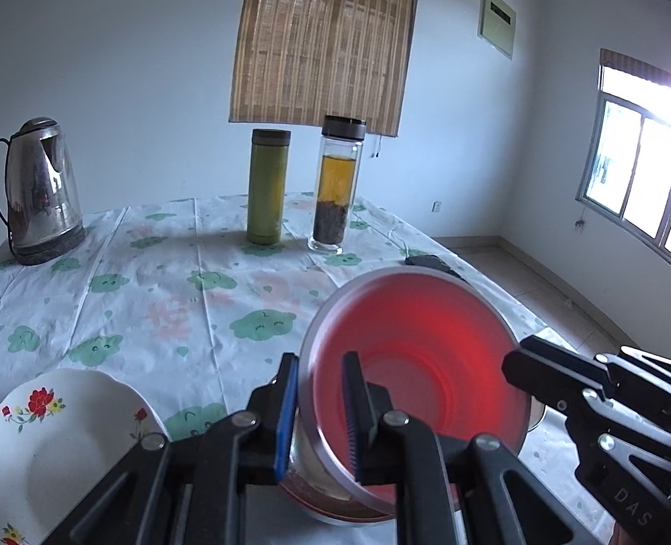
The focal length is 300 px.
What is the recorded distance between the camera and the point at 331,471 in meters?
0.092

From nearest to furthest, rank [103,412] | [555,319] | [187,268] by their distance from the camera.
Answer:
1. [103,412]
2. [187,268]
3. [555,319]

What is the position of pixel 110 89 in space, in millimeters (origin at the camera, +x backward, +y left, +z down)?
(-1030, 1172, -1004)

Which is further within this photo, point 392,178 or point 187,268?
point 392,178

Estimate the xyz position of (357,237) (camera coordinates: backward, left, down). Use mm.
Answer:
(-565, -41, -66)

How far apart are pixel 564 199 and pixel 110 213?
344.6 centimetres

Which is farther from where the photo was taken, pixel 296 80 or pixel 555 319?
pixel 555 319

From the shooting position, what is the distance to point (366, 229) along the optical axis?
1.984 feet

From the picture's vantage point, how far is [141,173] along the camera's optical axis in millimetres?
1374

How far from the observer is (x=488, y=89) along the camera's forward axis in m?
2.072

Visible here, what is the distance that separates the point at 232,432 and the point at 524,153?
358.9 centimetres

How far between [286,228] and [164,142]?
1333 millimetres

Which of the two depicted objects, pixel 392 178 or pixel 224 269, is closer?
pixel 224 269

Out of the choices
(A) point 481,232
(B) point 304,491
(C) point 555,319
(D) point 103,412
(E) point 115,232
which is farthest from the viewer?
(A) point 481,232

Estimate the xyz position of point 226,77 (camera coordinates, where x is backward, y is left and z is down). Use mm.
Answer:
(-1324, 581, -1086)

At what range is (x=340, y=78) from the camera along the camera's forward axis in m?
1.629

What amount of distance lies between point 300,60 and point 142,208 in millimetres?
1488

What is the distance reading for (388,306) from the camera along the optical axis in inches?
6.32

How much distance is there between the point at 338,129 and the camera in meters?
0.393

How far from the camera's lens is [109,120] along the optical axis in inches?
44.08

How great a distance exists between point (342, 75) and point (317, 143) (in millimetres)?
496

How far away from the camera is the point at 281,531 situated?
13.7 centimetres

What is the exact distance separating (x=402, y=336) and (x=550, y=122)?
11.452ft
